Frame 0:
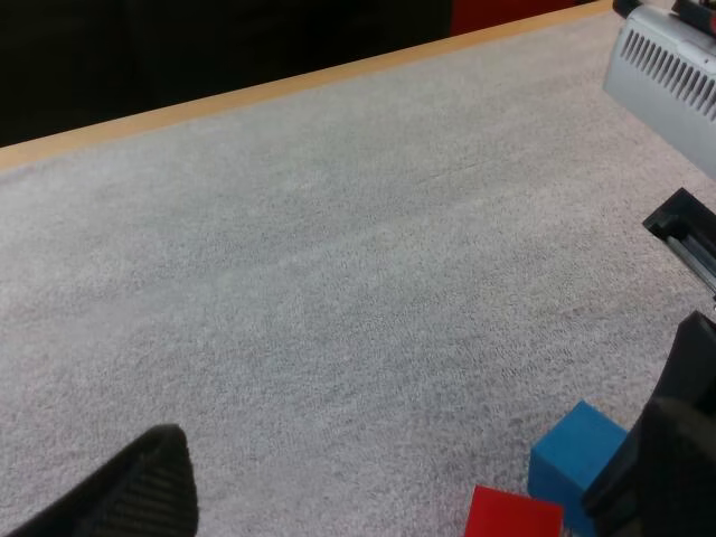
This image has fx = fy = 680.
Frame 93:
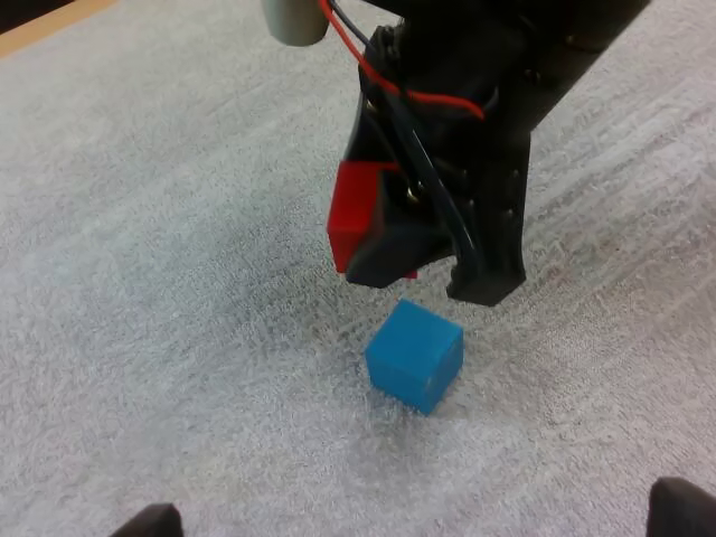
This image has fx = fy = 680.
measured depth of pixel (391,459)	36 cm
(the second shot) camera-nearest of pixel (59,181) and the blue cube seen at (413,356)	the blue cube seen at (413,356)
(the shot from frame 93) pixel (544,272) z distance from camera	40 cm
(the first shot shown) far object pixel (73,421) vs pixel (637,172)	pixel (637,172)
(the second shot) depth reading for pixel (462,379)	37 cm
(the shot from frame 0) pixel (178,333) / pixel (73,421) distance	8 cm
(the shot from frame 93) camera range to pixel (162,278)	45 cm
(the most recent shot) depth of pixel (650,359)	36 cm
